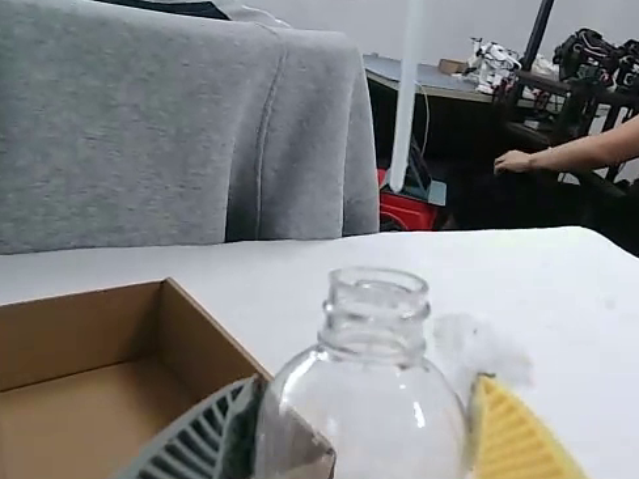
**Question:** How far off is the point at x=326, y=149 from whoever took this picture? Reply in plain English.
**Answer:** The distance between the lens and the point at x=326, y=149 is 53.6 cm.

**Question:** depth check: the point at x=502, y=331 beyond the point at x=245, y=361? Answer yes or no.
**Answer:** yes

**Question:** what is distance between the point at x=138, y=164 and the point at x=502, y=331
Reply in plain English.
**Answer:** As the crow flies, the point at x=138, y=164 to the point at x=502, y=331 is 30.4 cm.

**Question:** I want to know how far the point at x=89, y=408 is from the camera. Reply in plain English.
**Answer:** As far as I can tell, the point at x=89, y=408 is 29.8 cm from the camera.

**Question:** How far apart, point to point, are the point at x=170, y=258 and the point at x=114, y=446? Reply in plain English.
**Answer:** The segment joining the point at x=170, y=258 and the point at x=114, y=446 has a length of 20.7 cm.

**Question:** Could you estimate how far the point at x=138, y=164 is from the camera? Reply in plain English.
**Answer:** Looking through the camera, the point at x=138, y=164 is about 44.1 cm away.

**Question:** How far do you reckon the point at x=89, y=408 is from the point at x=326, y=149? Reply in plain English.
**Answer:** Going straight from the point at x=89, y=408 to the point at x=326, y=149 covers 31.5 cm.

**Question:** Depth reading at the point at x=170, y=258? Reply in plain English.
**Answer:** The z-distance from the camera to the point at x=170, y=258 is 46.8 cm.

